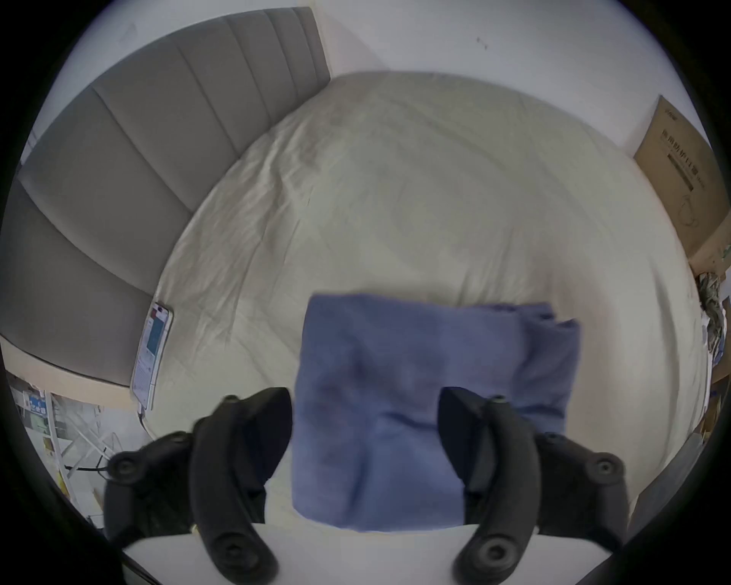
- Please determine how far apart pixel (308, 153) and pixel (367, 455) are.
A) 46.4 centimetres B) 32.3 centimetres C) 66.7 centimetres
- A) 46.4 centimetres
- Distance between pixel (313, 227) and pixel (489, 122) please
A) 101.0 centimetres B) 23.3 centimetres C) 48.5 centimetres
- C) 48.5 centimetres
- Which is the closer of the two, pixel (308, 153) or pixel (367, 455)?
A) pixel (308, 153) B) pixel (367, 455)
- B) pixel (367, 455)
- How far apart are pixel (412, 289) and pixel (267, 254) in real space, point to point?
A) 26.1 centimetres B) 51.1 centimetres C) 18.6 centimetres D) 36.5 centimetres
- C) 18.6 centimetres
